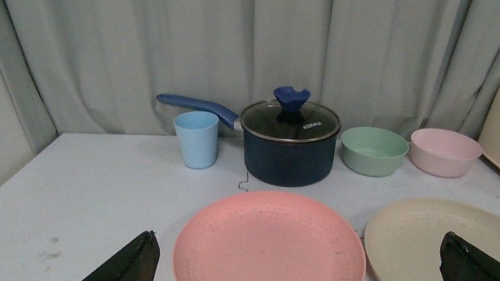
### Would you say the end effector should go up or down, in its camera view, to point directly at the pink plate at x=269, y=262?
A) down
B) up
A

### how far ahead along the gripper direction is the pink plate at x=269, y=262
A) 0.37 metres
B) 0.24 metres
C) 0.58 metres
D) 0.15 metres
B

